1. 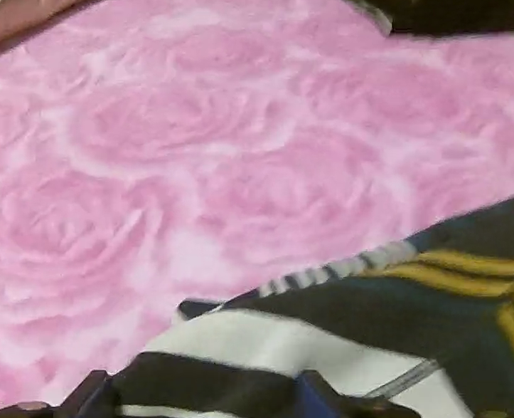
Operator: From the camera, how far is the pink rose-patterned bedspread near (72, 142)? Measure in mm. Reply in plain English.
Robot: About 345 millimeters from the camera.
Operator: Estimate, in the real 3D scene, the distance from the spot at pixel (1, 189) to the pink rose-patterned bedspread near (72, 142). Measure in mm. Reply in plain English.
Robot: Looks like 59 millimeters.
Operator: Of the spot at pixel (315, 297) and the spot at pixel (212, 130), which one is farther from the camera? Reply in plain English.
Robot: The spot at pixel (212, 130), I'd say.
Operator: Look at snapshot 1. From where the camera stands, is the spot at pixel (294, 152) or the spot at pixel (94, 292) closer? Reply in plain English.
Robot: The spot at pixel (94, 292), I think.
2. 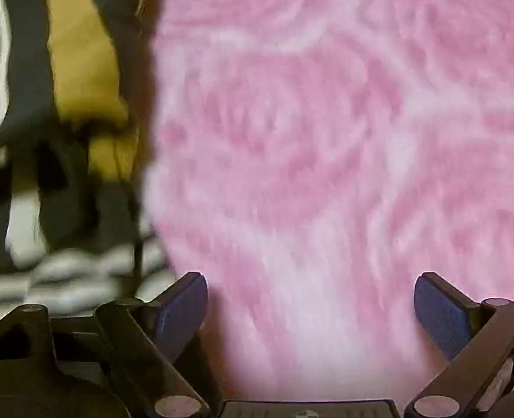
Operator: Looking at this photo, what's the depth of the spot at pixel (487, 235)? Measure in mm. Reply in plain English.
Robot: That's 163 millimeters.
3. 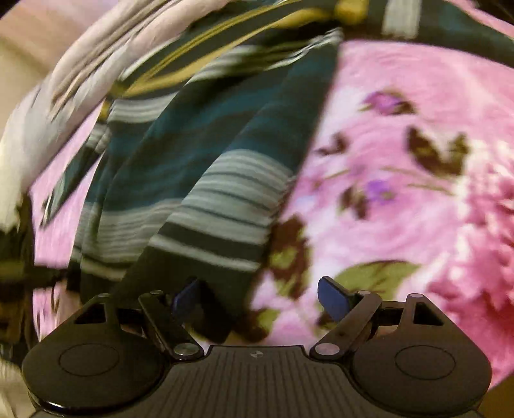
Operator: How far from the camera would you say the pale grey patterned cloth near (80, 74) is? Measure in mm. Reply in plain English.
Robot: Approximately 422 millimeters.
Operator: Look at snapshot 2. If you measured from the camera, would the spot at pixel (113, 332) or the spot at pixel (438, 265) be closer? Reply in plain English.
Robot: The spot at pixel (113, 332), I think.
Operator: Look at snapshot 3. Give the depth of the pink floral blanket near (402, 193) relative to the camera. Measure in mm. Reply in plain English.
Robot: Around 136 millimeters.
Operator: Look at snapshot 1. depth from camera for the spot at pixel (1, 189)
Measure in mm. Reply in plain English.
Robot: Somewhere near 314 millimeters.
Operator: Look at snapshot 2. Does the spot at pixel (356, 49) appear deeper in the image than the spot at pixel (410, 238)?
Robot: yep
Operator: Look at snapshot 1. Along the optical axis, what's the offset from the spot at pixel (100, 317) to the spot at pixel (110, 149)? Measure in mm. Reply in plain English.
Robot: By about 99 millimeters.
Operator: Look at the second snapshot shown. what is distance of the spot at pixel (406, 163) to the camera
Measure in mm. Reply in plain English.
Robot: Depth: 181 millimeters.
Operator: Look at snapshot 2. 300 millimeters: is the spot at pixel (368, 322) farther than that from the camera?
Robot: nope
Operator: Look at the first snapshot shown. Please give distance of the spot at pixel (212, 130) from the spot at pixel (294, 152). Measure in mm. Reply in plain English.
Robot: The distance is about 58 millimeters.
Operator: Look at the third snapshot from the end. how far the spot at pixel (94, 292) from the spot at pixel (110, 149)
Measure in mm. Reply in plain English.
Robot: Straight line: 120 millimeters.
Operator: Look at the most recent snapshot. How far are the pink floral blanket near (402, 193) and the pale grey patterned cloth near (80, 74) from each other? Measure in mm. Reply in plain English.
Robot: roughly 723 millimeters
